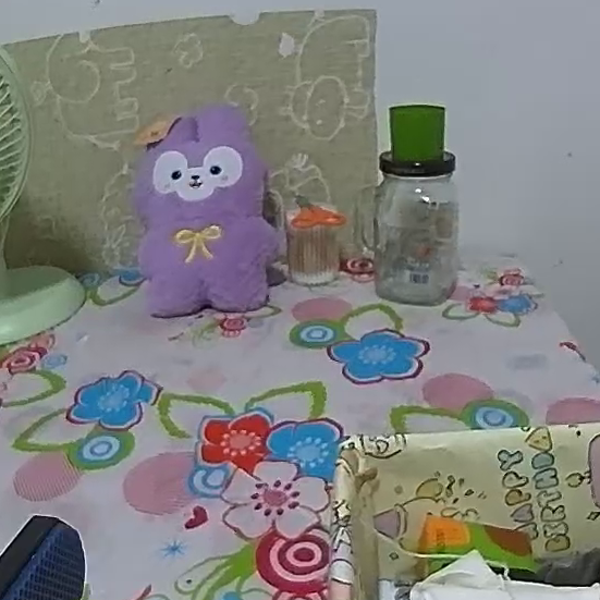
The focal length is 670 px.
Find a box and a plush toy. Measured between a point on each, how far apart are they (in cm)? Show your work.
Box: pixel (567, 485), depth ≈ 30.2 cm
Plush toy: pixel (210, 244), depth ≈ 62.9 cm
Difference in the image plane ≈ 28.6 cm
Depth difference = 62.9 − 30.2 = 32.7 cm
Straight-line distance = √(difference in the image plane² + depth difference²) = √(28.6² + 32.7²) = 43.4 cm
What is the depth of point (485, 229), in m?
0.779
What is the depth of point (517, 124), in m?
0.726
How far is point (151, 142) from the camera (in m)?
0.666
